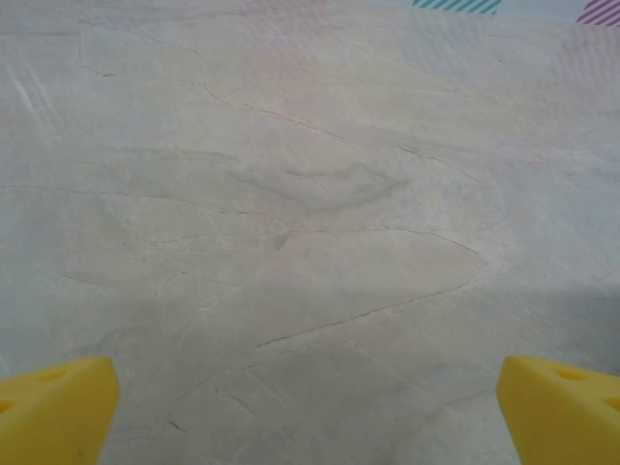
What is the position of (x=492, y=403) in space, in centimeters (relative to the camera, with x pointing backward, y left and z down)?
(-14.6, -7.3, 6.6)

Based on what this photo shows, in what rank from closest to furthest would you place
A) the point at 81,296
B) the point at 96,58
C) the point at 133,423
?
1. the point at 133,423
2. the point at 81,296
3. the point at 96,58

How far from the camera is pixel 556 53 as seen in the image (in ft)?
1.076

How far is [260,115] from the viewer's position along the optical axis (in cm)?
24.1

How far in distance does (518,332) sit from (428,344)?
0.140ft

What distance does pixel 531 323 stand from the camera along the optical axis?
16.9 cm

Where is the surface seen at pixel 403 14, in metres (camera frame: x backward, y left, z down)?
(-0.351, -0.092, -0.204)

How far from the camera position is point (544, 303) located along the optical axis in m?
0.175

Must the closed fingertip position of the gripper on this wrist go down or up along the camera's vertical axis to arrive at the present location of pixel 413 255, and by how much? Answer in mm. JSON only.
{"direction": "up", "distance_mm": 25}

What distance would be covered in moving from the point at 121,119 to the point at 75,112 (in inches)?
1.14

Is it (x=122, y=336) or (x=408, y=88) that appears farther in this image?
(x=408, y=88)

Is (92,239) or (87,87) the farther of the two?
(87,87)

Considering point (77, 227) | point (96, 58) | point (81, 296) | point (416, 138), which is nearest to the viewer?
point (81, 296)

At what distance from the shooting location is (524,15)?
377mm

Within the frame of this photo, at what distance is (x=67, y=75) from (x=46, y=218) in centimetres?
12.6

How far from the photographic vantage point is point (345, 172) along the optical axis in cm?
21.6

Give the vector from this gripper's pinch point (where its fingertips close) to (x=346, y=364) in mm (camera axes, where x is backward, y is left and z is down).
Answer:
(-58, -16, 17)

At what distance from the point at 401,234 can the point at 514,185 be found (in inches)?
3.35

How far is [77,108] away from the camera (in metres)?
0.231

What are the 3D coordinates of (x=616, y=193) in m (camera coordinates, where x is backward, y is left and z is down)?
(-0.226, -0.187, -0.024)

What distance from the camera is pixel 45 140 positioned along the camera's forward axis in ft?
0.695

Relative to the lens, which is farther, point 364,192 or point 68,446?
point 364,192

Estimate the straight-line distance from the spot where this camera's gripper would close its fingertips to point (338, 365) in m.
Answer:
0.061

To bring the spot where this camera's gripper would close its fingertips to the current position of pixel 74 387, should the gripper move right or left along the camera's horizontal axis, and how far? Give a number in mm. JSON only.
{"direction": "left", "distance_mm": 48}

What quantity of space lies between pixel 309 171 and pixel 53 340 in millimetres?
143

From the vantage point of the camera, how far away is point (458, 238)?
194 mm

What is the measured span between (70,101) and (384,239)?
209 millimetres
